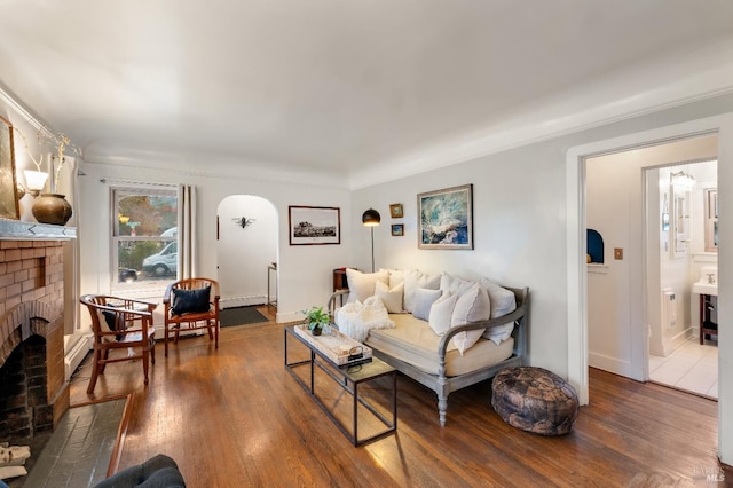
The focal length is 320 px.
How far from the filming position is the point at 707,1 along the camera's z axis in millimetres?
1533

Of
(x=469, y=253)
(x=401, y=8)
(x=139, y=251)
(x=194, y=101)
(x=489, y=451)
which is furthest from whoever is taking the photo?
(x=139, y=251)

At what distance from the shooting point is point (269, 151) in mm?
4156

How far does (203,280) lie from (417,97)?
3560mm

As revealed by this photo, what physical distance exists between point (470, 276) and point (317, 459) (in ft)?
7.69

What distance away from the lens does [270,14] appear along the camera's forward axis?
1600 millimetres

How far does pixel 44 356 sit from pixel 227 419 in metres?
1.38

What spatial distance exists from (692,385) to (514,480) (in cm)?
242

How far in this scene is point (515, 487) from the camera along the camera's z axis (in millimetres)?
1787

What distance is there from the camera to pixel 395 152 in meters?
4.23

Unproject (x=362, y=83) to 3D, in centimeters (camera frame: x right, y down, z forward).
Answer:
(-3, -116, 232)

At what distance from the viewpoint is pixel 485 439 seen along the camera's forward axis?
2223mm

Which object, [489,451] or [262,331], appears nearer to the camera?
[489,451]

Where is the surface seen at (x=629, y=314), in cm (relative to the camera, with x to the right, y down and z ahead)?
(260, 70, 317)

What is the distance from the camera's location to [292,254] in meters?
5.30

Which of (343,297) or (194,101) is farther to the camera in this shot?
(343,297)

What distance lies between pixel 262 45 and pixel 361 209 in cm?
377

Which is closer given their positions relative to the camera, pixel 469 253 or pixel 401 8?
pixel 401 8

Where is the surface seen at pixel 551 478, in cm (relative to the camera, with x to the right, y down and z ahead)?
(106, 135, 185)

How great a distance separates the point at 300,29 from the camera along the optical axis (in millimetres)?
1719

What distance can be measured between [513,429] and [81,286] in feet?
15.9

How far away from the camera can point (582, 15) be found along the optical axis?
5.29 feet

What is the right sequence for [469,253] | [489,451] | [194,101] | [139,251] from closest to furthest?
[489,451] < [194,101] < [469,253] < [139,251]
